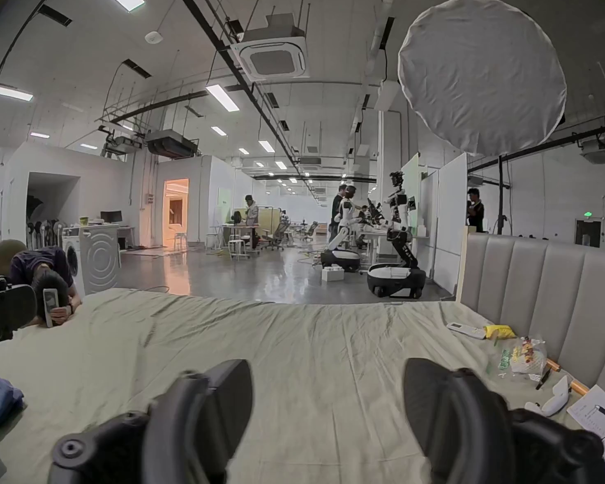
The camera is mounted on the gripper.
far object the spot at pixel [319, 102] vs the spot at pixel [227, 102] ... The spot at pixel [319, 102].
far object the spot at pixel [351, 251] vs the spot at pixel [322, 301] ... The spot at pixel [351, 251].
the spot at pixel [181, 175] observed depth ... 22.8 feet.
depth of the spot at pixel [359, 122] ... 21.5 feet.
camera depth of the spot at pixel [137, 204] ... 20.5 feet.
